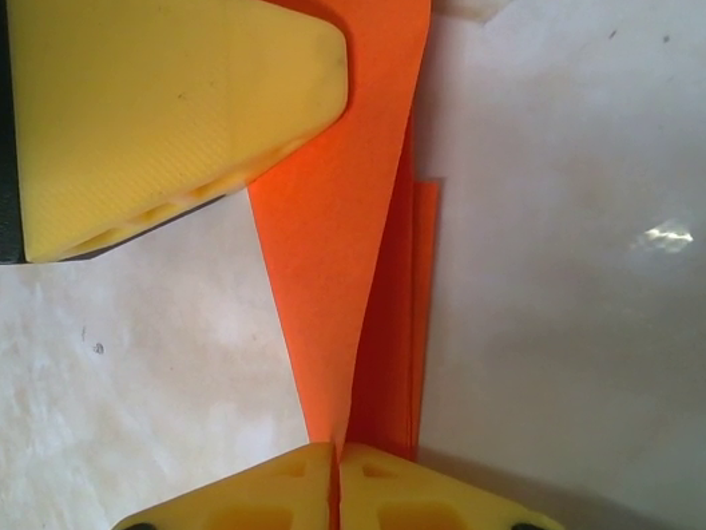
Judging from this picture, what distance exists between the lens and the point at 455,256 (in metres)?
0.082

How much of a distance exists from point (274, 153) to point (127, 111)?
0.94 inches

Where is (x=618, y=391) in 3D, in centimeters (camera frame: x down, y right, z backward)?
(1.6, 3.4, -6.9)

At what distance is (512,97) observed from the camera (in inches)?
3.00

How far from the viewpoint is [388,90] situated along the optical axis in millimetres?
85

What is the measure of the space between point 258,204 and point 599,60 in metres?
0.063

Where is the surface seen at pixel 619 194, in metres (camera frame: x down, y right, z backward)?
(-0.009, 0.034, -0.068)

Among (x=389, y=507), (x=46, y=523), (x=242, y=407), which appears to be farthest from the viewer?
(x=46, y=523)

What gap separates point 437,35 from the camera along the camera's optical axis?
8.3 centimetres

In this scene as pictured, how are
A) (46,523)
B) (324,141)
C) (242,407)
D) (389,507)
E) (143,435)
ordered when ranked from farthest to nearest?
(46,523) → (143,435) → (242,407) → (324,141) → (389,507)

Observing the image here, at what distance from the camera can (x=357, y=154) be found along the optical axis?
89mm

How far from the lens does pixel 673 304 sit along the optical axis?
0.065 m

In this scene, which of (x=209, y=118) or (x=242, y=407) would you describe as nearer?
(x=209, y=118)

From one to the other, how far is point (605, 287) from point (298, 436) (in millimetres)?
63

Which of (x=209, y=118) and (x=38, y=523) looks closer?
(x=209, y=118)

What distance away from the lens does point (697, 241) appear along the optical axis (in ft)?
0.208

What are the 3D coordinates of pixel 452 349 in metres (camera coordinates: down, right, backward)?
(0.013, 0.016, -0.083)

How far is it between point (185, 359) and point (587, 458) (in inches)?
3.54

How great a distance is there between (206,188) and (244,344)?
39mm

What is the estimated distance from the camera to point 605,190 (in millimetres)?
69

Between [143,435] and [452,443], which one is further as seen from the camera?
[143,435]

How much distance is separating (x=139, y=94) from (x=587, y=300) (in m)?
0.072

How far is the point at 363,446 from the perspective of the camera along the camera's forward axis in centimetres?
8.7
